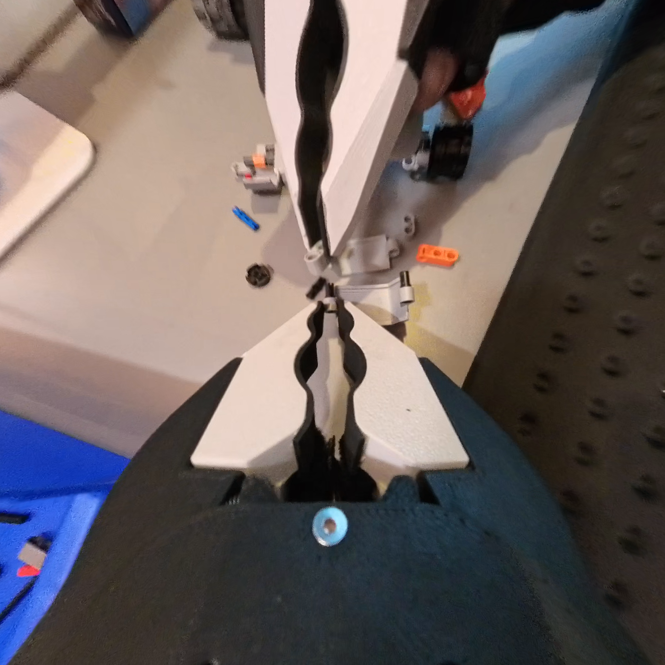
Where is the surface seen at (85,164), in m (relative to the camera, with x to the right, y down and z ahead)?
(-0.208, -0.141, 0.235)

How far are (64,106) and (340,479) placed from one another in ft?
1.33

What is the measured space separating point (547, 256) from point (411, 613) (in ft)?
0.56

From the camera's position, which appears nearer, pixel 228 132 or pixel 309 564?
pixel 309 564

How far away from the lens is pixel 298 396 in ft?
0.26

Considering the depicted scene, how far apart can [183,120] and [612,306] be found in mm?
330

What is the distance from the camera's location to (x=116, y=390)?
179 millimetres

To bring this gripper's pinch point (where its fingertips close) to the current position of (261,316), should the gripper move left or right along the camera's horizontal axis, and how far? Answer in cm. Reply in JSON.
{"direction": "left", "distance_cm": 4.6}

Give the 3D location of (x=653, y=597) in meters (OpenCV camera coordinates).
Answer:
(0.121, 0.100, 0.105)

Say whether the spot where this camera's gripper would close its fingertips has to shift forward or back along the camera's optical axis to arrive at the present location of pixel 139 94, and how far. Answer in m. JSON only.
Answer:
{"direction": "forward", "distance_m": 0.104}

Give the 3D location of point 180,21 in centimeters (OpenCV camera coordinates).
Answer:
(-15.1, -30.8, 27.7)

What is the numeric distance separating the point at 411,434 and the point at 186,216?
0.732ft

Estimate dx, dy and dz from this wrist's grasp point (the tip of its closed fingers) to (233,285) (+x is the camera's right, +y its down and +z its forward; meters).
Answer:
(-0.067, -0.017, 0.038)

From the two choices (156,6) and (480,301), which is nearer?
(480,301)

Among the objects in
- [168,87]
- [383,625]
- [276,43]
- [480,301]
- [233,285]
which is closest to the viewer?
[383,625]

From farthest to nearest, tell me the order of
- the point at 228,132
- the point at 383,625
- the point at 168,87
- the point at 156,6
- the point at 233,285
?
the point at 156,6
the point at 168,87
the point at 228,132
the point at 233,285
the point at 383,625

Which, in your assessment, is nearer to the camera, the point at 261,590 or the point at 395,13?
the point at 261,590

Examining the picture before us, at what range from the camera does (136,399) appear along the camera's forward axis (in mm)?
176

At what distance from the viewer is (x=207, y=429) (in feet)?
0.23

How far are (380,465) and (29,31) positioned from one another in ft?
1.82

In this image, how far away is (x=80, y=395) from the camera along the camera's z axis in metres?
0.18

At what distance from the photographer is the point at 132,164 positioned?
0.23 m

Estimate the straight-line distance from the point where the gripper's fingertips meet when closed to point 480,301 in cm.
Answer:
8.8

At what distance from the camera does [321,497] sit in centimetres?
14.0

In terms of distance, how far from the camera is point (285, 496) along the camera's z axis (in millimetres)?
141

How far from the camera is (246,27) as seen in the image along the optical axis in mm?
241

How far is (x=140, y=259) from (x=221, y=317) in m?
0.08
